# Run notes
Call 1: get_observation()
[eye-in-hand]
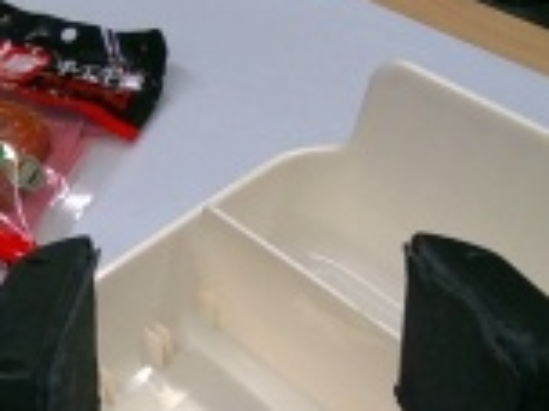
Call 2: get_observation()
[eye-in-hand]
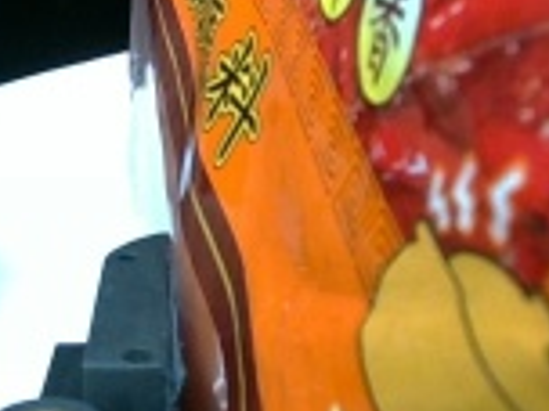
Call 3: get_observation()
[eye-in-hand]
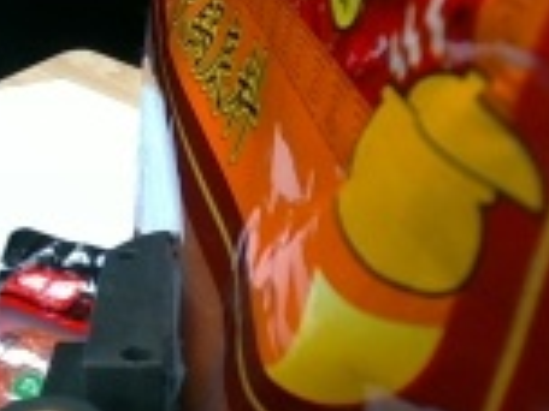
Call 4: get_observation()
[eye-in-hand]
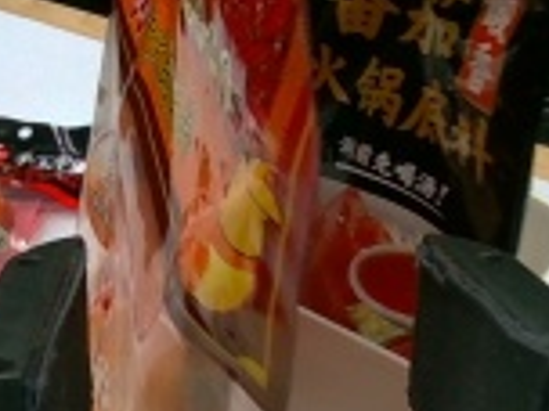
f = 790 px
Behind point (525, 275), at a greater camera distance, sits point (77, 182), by 32 centimeters.
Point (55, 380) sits 7 centimeters from the camera.
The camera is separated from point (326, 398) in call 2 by 7 centimeters.
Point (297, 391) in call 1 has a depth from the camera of 26 centimeters.
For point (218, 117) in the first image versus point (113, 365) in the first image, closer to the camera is point (113, 365) in the first image.
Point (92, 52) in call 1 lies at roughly 39 centimeters from the camera.
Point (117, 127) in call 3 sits 60 centimeters from the camera.
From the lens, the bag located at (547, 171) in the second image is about 5 centimeters away.
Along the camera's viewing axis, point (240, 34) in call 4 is 10 centimeters out.
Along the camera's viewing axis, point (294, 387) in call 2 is 7 centimeters out.
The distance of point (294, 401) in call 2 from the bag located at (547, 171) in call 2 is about 3 centimeters.
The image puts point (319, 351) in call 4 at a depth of 26 centimeters.
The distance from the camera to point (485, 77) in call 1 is 41 centimeters.
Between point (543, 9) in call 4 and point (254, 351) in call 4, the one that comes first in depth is point (254, 351) in call 4.
